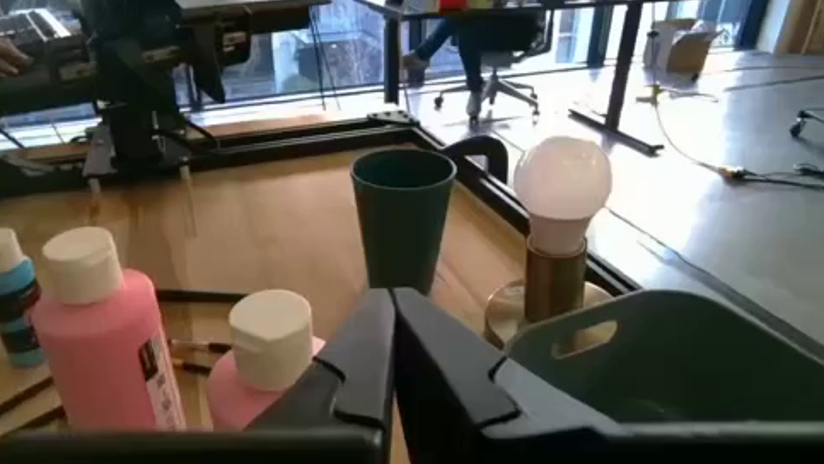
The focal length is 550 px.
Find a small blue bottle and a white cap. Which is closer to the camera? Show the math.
Small blue bottle: at (7, 284), depth ≈ 36.4 cm
White cap: at (84, 270), depth ≈ 21.6 cm
Compare the depths: 21.6 < 36.4
Closer: white cap
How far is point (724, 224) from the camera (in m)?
2.191
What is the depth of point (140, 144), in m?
0.672
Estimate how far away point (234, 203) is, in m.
0.620
